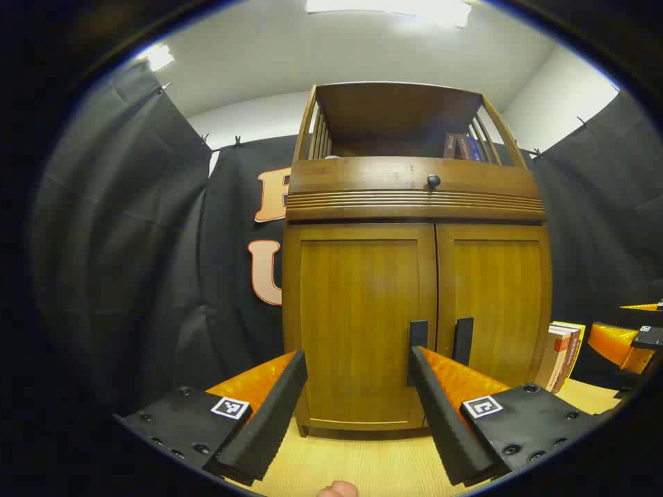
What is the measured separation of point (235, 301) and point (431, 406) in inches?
42.84

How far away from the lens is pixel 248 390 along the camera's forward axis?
0.085 metres

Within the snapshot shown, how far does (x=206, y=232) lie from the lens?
106.1cm

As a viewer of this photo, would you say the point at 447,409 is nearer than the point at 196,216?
Yes

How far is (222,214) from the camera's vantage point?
3.719 feet

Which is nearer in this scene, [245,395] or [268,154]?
[245,395]

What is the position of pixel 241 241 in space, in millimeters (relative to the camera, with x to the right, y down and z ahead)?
(-471, -44, 1086)

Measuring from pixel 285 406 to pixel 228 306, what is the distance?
1.055 m

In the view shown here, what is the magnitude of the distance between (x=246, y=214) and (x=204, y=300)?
1.847ft

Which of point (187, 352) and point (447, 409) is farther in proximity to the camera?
point (187, 352)

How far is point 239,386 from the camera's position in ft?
0.285

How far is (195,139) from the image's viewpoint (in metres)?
1.096

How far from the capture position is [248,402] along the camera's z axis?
75 mm

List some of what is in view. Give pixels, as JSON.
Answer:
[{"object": "shoe cabinet", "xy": [420, 317]}]

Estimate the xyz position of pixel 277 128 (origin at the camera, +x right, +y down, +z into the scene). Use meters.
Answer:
(-0.434, -1.025, 1.416)

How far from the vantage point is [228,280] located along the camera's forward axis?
3.395 ft

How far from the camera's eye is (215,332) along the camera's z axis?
0.917 metres

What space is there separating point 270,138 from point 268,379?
1.575m
